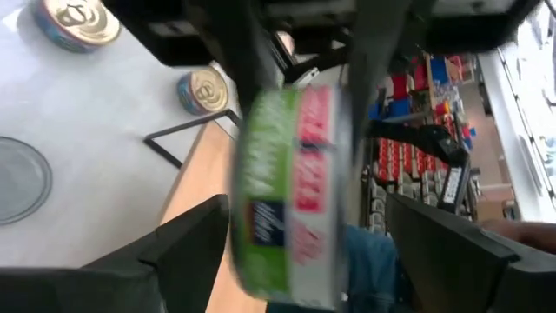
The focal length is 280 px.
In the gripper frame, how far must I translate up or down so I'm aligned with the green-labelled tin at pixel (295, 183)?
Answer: Up: 21 mm.
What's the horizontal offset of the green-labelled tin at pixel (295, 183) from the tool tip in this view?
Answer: Left: 6 mm.
